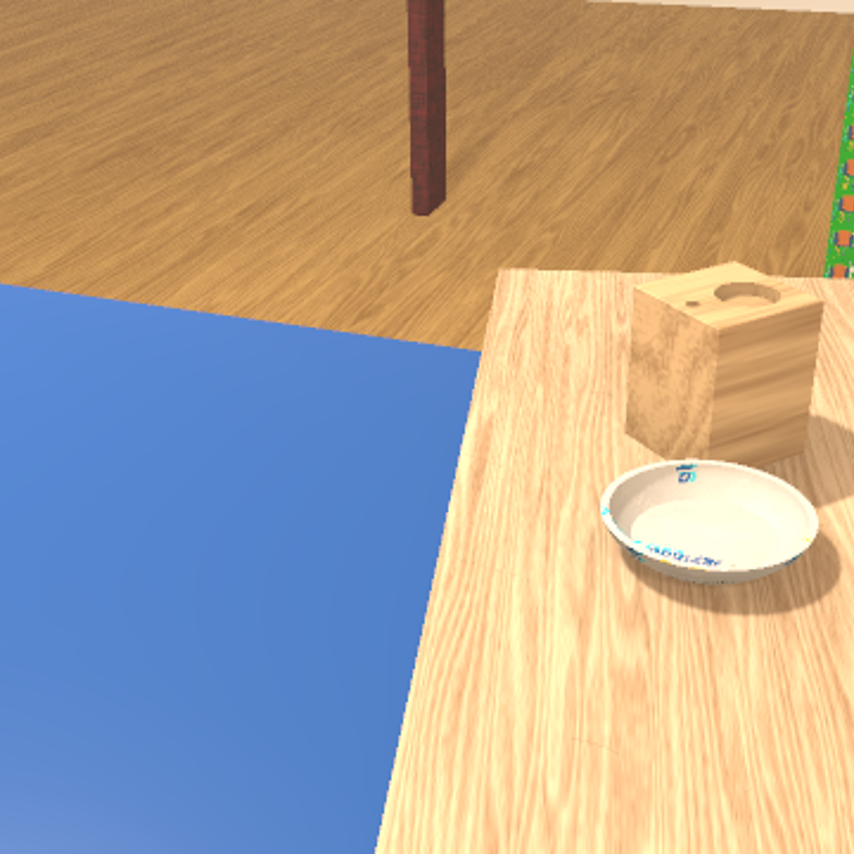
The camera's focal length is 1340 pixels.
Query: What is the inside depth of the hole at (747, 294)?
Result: 7 mm
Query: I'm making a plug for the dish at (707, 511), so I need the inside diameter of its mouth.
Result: 83 mm
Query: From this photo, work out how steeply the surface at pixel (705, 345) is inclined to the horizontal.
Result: 89°
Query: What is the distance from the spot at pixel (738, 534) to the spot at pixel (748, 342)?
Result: 86 mm
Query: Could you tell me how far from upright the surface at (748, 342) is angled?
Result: 0°
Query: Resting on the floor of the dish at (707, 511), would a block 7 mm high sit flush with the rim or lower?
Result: Yes
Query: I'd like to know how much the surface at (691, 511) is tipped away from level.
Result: 1°
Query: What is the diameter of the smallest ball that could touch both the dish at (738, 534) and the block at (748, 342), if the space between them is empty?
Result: 7 mm
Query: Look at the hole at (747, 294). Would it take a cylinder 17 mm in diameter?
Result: Yes
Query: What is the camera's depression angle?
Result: 28°
